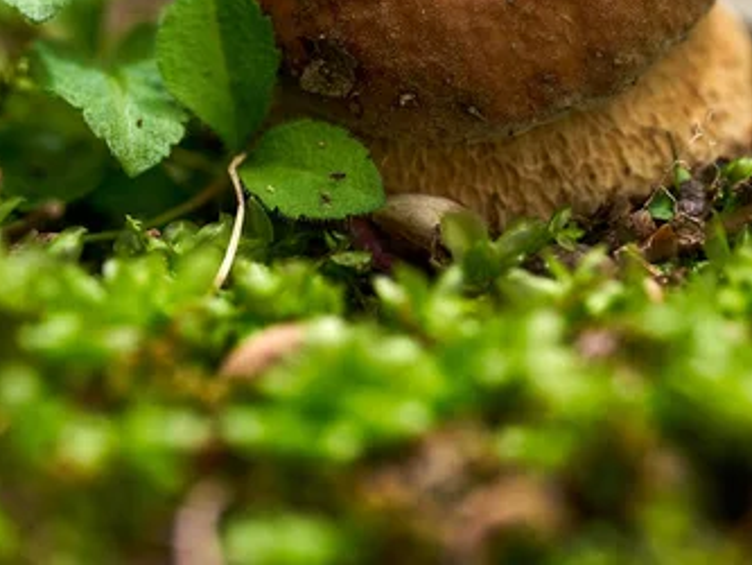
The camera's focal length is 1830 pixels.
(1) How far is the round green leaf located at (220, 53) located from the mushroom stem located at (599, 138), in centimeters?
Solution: approx. 4.2cm
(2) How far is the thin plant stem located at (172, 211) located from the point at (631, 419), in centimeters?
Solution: approx. 7.0cm
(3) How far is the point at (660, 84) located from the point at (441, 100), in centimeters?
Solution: approx. 2.9cm
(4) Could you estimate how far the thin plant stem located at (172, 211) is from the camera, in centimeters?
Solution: approx. 20.0cm
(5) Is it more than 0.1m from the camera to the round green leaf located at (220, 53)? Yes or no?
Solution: yes
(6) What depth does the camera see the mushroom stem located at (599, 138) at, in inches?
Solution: approx. 8.0in
